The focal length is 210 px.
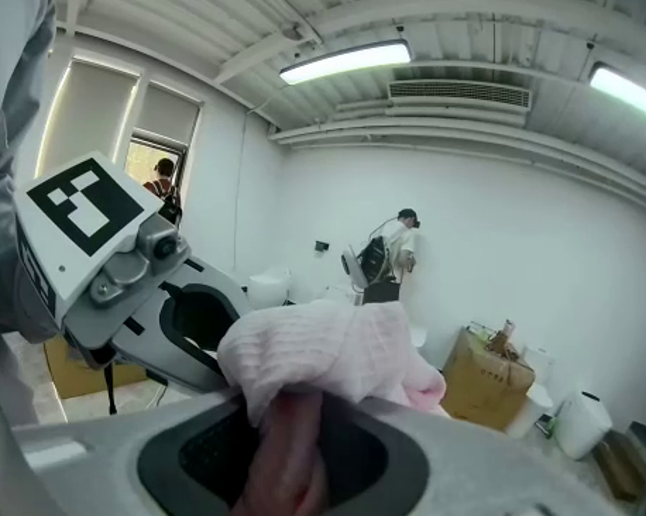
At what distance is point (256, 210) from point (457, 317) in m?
3.011

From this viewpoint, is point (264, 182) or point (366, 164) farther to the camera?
point (264, 182)

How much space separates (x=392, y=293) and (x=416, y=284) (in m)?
0.535

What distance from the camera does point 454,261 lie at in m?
2.167

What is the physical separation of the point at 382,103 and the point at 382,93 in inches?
4.71

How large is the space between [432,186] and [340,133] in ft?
4.160

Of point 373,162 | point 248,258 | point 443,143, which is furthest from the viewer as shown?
point 248,258

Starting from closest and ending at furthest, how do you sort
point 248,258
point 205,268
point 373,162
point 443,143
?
point 205,268 < point 443,143 < point 373,162 < point 248,258

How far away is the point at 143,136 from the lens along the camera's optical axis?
1.804 m

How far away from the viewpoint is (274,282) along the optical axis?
271.7cm

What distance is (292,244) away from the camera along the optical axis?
3.264m

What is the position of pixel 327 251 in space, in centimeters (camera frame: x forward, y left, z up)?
(295.3, -6.9, 8.9)

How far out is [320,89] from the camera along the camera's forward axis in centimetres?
227.7

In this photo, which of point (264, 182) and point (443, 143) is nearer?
point (443, 143)

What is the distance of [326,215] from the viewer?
9.865 feet

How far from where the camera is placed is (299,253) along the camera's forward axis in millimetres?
3195

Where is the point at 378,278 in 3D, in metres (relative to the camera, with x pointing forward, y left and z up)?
(1.909, -0.501, -0.178)

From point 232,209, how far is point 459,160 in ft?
9.564

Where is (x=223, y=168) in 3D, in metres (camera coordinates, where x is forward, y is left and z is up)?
(2.632, 1.313, 1.256)

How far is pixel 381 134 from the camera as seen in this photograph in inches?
92.44

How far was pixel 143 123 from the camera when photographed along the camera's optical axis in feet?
5.737

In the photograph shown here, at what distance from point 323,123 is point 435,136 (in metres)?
1.356

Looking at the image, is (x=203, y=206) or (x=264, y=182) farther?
(x=264, y=182)
